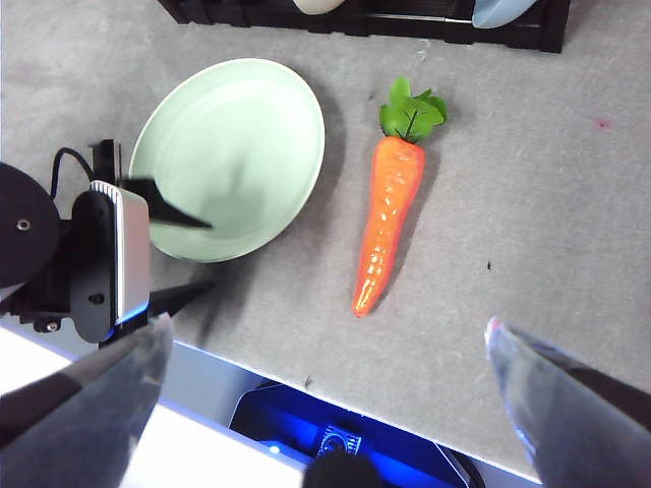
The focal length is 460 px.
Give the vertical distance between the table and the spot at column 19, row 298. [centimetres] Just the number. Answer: 16.6
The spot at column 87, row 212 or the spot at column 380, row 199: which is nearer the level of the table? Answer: spot at column 380, row 199
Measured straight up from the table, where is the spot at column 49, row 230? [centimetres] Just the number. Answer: 18.7
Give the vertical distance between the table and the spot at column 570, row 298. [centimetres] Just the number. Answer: 0.0
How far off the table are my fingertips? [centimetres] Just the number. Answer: 22.1
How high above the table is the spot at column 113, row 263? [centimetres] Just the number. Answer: 15.5
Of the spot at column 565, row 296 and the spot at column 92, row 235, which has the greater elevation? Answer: spot at column 92, row 235
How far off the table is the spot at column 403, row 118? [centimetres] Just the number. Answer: 4.4
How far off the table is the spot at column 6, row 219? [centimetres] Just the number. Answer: 20.8
